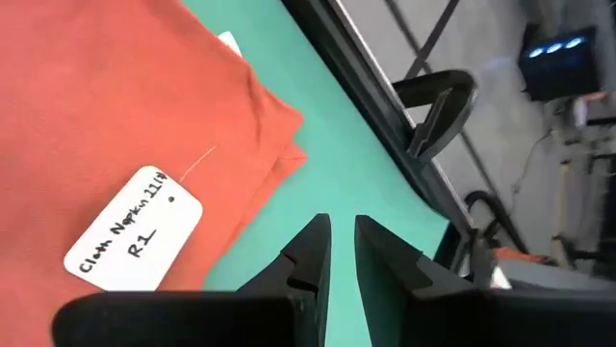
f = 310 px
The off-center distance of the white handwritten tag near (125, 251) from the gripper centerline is 9 centimeters to the left.
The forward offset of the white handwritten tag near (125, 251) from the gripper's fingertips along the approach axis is 2 centimeters.
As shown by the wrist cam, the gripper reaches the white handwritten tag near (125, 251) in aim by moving down.
